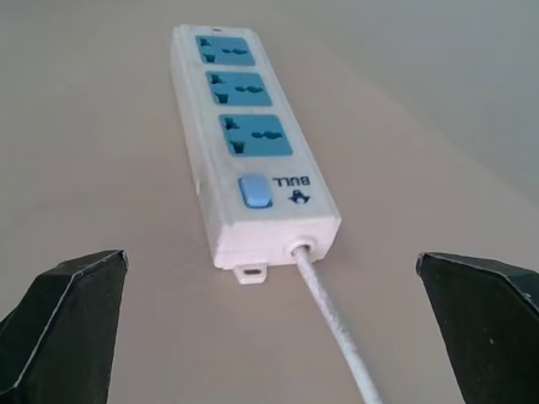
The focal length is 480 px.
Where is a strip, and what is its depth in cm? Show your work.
Position in the image: (248, 142)
Edge pixels: (190, 162), (302, 133)
Apparent size = sqrt((302 - 190)^2 + (162 - 133)^2) = 116 px
Actual size ≈ 5.9 cm
Distance = focal length * actual size / apparent size = 480 * 5.9 / 116 = 24.4 cm
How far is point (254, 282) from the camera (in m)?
0.220
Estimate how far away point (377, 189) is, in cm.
27.5
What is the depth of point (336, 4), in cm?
42.7
